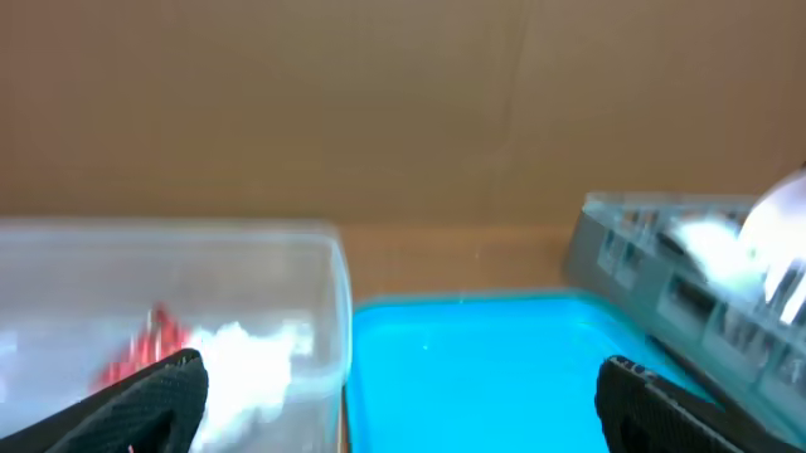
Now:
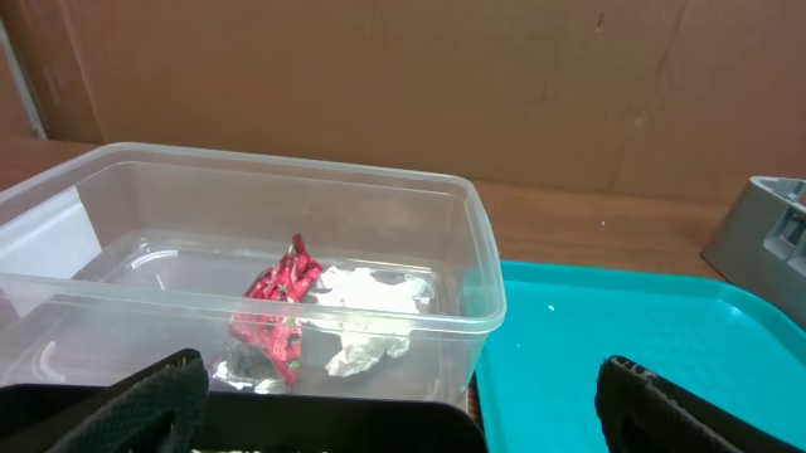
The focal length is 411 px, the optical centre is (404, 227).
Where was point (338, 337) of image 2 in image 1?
hidden
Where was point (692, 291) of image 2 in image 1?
[548, 309]
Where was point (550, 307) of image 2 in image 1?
[424, 342]
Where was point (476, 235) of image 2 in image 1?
[334, 288]
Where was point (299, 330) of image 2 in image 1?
hidden
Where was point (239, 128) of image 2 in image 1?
[100, 191]
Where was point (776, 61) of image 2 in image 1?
[593, 106]
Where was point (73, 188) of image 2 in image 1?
out of view
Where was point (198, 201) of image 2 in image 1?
[36, 281]
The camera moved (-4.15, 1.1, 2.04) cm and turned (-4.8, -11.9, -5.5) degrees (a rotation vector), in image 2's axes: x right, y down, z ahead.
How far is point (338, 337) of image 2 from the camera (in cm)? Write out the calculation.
Match in image 1: hidden, so can't triangulate
Estimated depth ~ 21.5 cm
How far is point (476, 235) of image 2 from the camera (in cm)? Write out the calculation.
Match in image 1: (334, 288)
Lens distortion: small
Corrected for the turn = (334, 288) rotated by (4.8, 11.9, 5.5) degrees = (416, 250)
Disparity in x = 416 - 476 = -60 px
Pixels from centre = 416 - 404 = 12 px
Depth = (focal length * move right - pixels from centre * move ahead) / disparity = (411 * (-4.15) - 12 * 2.04) / (-60) = (-1705.65 - 24.48) / (-60) = -1730.13 / (-60) = 28.8 cm
